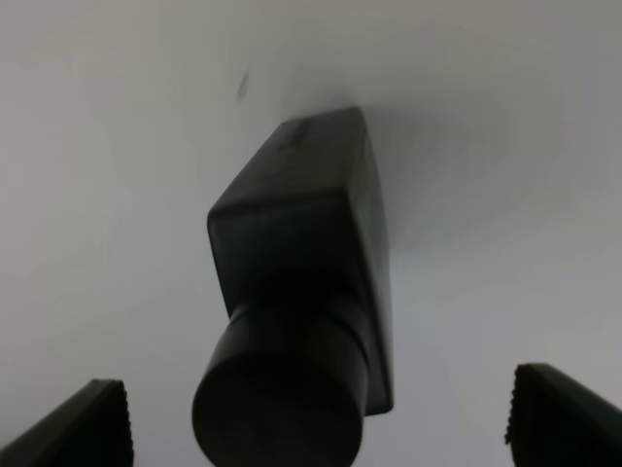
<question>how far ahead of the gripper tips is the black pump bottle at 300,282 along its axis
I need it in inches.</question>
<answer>0.4 inches</answer>
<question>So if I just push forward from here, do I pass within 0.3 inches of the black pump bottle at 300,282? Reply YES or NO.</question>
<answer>NO</answer>
